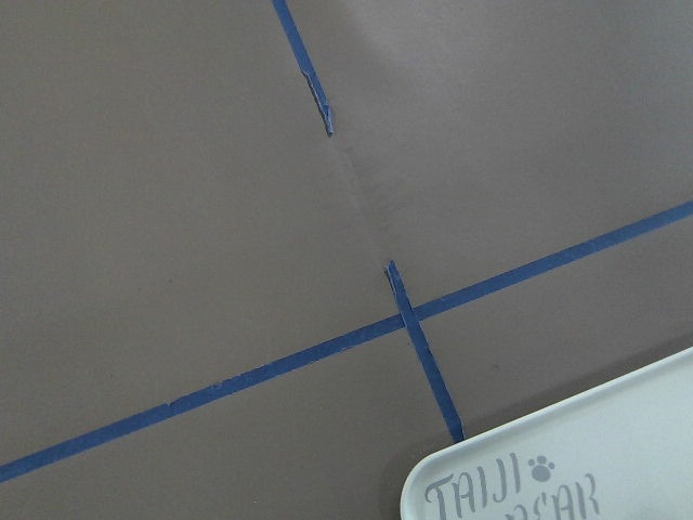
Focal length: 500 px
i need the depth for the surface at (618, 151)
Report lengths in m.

about 0.378 metres

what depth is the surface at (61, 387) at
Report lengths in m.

about 0.326 metres

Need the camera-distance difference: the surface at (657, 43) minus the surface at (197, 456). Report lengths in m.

about 0.084 metres

